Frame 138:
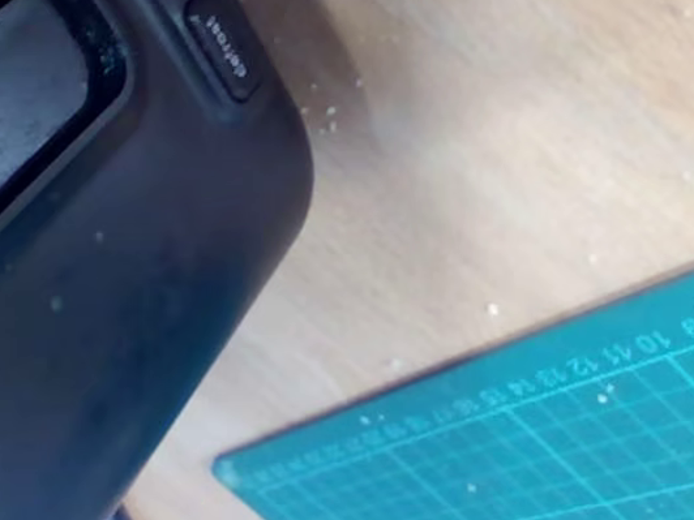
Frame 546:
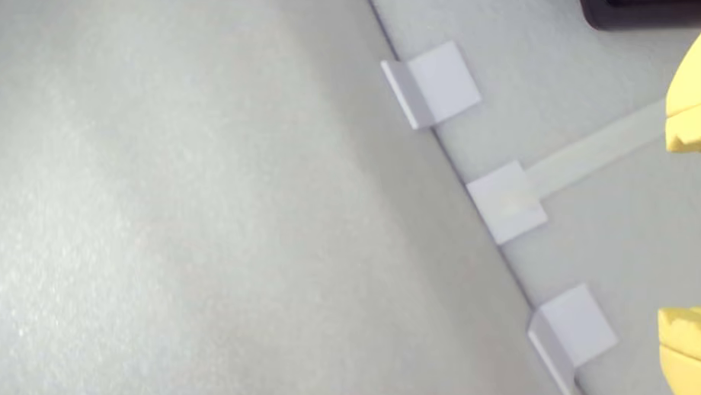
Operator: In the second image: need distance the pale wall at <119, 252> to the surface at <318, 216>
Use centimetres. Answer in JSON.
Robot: {"value_cm": 14.2}
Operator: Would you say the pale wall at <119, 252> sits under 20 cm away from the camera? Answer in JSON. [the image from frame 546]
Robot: {"value": false}
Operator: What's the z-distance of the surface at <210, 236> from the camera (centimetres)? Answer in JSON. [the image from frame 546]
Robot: {"value_cm": 35.4}
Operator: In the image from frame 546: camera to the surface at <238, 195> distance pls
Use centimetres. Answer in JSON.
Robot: {"value_cm": 38.1}
